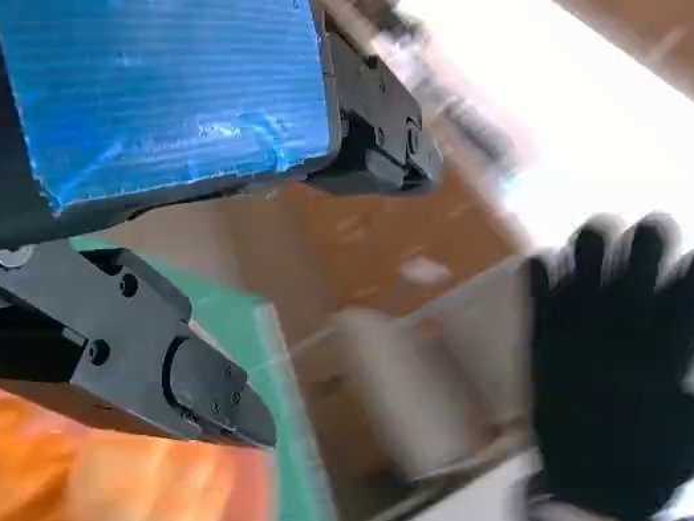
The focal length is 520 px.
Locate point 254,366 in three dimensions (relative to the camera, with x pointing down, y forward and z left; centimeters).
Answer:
(10.8, 53.0, 9.5)

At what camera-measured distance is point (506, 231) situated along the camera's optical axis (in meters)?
2.175

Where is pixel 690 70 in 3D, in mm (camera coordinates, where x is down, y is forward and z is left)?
(-742, 2040, -1342)

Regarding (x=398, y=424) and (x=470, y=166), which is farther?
(x=470, y=166)

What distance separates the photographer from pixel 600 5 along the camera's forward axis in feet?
7.596

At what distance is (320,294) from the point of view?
257.5cm

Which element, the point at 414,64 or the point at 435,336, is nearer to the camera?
the point at 435,336

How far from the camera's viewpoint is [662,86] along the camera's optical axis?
2.187 meters

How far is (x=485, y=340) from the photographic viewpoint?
1930 mm

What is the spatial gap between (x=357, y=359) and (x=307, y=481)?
156.8 cm

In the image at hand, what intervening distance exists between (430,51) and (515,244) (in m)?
1.376

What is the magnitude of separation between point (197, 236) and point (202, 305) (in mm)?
1603

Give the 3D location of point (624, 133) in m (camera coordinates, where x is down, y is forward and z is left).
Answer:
(-0.549, 2.250, -1.194)

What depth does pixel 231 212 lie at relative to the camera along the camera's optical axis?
2433 millimetres

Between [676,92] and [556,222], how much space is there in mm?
694

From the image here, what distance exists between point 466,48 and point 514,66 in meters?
0.321

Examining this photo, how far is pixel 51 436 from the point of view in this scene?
254mm

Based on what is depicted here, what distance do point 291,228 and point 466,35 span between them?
1.423 m

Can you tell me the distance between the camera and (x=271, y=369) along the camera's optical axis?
54.8 cm

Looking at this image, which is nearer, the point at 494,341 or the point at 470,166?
the point at 494,341

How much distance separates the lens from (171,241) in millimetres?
1906
